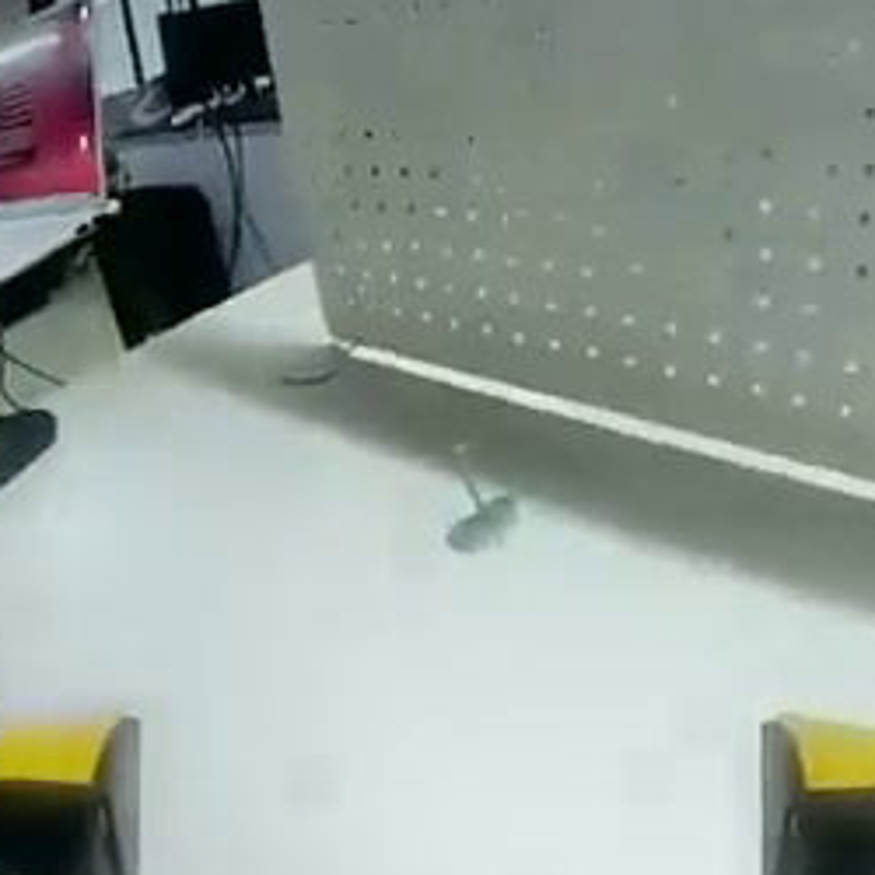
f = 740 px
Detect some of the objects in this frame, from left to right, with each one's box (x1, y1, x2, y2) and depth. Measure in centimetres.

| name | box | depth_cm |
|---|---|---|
| black computer monitor | [161, 0, 270, 108] | 282.5 |
| small grey metal hook | [444, 444, 518, 553] | 38.8 |

